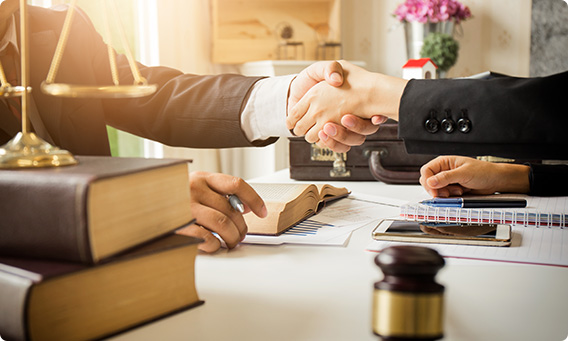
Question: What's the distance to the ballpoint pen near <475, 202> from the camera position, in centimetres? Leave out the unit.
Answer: 111.6

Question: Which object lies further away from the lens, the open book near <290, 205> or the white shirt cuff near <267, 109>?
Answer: white shirt cuff

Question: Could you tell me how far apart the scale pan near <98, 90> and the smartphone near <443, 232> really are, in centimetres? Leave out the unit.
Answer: 40.1

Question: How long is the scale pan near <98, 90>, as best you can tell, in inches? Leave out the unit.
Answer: 3.6

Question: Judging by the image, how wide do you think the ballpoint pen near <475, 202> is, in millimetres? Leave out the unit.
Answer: 10

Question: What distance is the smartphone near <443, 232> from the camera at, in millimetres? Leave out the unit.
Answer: 957

